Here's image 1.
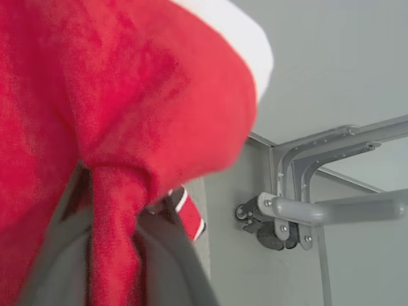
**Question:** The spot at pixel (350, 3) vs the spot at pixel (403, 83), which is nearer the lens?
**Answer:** The spot at pixel (350, 3)

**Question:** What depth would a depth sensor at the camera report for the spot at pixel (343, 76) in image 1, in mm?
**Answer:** About 745 mm

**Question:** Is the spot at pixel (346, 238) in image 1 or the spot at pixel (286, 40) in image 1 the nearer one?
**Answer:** The spot at pixel (286, 40) in image 1

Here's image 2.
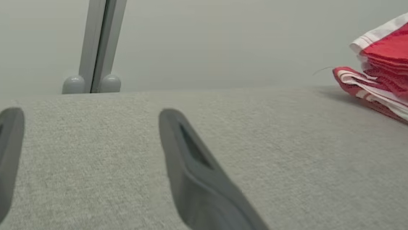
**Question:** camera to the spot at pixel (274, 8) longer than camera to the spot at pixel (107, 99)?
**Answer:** Yes

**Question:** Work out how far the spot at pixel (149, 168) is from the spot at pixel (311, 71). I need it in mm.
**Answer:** About 760 mm

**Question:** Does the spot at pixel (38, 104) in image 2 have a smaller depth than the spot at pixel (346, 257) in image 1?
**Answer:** Yes

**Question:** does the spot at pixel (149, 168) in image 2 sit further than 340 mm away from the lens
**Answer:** No

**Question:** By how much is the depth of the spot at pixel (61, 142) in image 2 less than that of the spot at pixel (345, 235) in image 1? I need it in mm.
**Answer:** 625 mm

